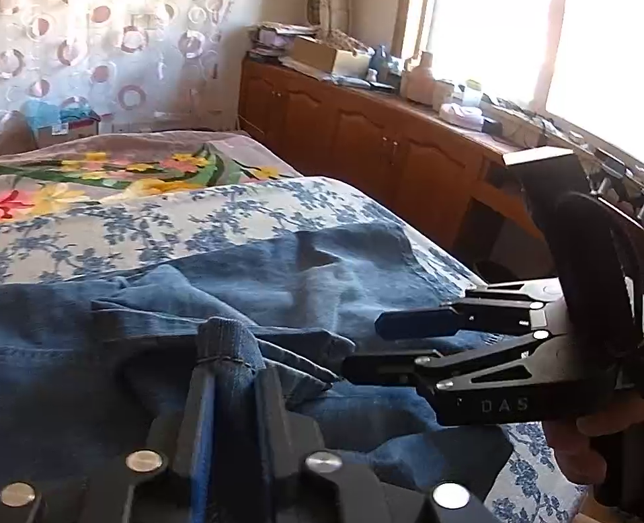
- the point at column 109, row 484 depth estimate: 5.8 cm
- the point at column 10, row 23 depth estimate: 126.1 cm
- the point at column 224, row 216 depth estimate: 43.4 cm
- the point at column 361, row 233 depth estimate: 41.5 cm
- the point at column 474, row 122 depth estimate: 151.2 cm
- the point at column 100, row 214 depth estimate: 37.9 cm
